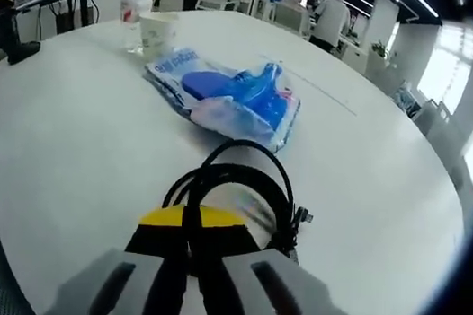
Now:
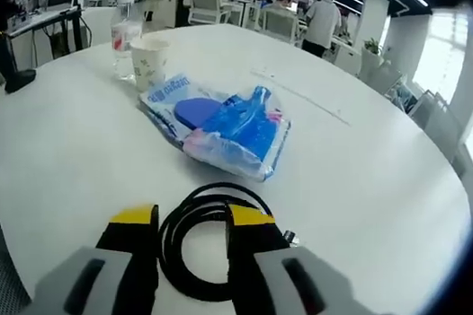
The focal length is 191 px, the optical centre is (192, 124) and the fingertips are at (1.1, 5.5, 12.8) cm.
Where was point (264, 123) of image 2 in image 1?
[274, 100]
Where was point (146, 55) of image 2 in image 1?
[155, 25]
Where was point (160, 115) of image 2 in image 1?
[167, 84]
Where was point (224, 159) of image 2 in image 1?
[235, 126]
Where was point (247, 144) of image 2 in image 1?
[259, 112]
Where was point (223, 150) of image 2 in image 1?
[235, 115]
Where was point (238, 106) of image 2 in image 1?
[248, 81]
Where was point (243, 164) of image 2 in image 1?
[255, 133]
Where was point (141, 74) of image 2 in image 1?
[149, 46]
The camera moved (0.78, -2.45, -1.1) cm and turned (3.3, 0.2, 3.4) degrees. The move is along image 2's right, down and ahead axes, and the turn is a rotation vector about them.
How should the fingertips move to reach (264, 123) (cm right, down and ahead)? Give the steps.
Match in image 1: (274, 100)
Lens distortion: too large to triangulate
Depth: about 23.3 cm
Right of the camera: about 9.3 cm
Down from the camera: about -0.1 cm
From the fingertips = (right, down, depth) - fingertips = (9.3, -0.1, 23.3) - (1.1, 5.5, 12.8) = (8.2, -5.6, 10.5) cm
If I closed now, would that point be between the fingertips? no
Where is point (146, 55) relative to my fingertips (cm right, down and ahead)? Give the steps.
Match in image 1: (155, 25)
Lens distortion: too large to triangulate
Depth: about 28.7 cm
Right of the camera: about -7.5 cm
Down from the camera: about -11.3 cm
From the fingertips = (right, down, depth) - fingertips = (-7.5, -11.3, 28.7) - (1.1, 5.5, 12.8) = (-8.6, -16.8, 15.9) cm
If I closed now, would that point be between the fingertips? no
